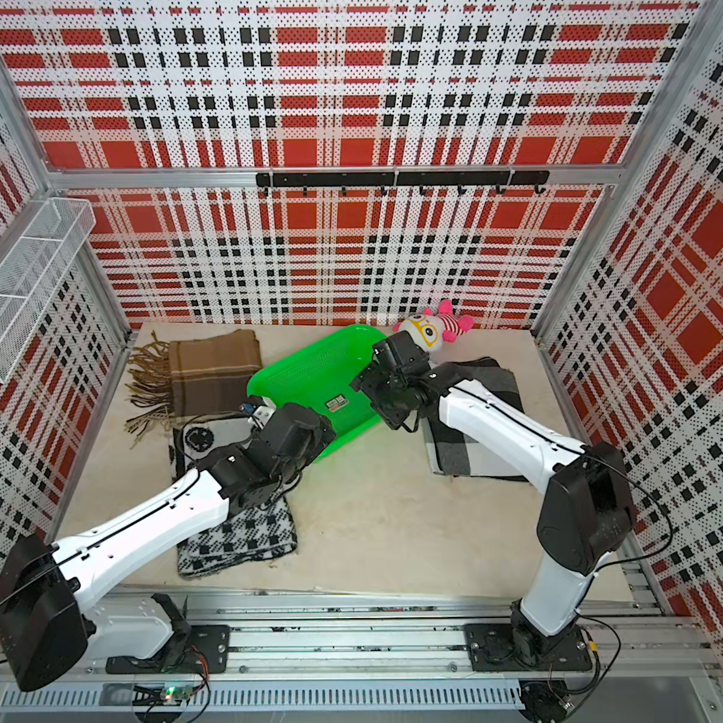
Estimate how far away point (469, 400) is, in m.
0.591
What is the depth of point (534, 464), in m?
0.505
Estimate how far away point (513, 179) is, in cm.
90.1
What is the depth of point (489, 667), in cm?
72.8
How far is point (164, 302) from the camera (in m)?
1.220
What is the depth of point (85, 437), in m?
1.075
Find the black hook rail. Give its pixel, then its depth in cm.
(343, 179), 89.8 cm
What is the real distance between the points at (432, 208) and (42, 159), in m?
0.820
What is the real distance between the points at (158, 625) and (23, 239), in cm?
69.5
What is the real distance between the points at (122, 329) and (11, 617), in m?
0.920
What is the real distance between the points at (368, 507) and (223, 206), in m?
0.728
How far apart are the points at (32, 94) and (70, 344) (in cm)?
49.8
